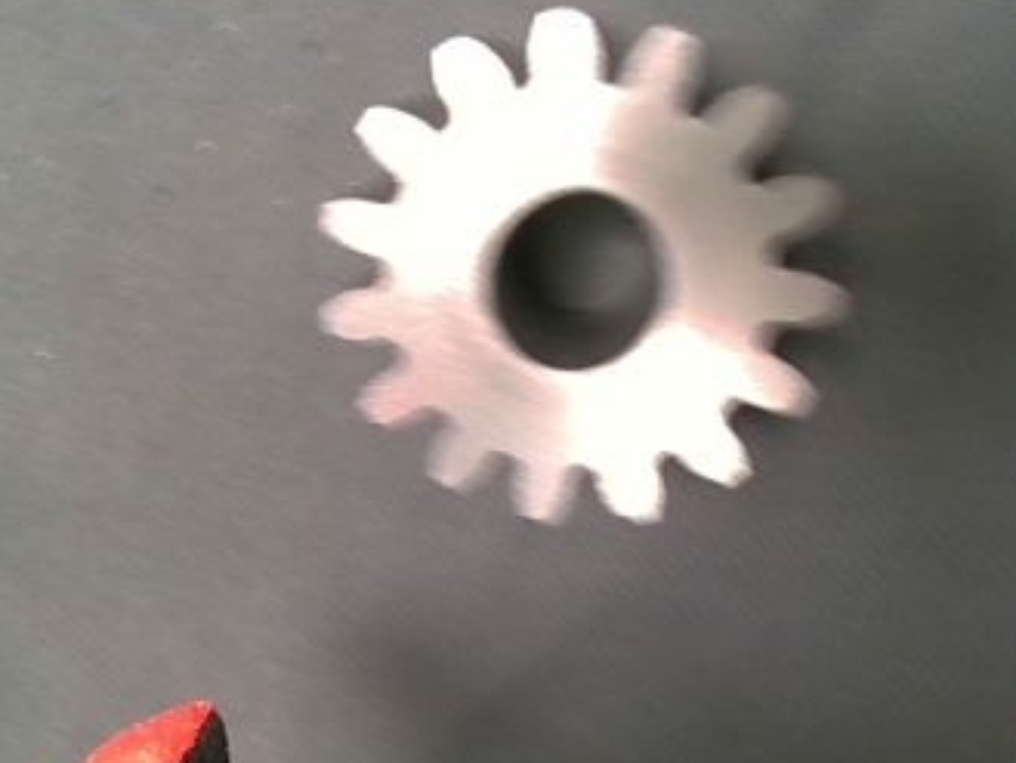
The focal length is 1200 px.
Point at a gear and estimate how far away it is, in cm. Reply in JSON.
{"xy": [566, 134], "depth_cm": 10.8}
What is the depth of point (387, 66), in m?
0.113
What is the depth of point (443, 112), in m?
0.114
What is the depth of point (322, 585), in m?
0.130
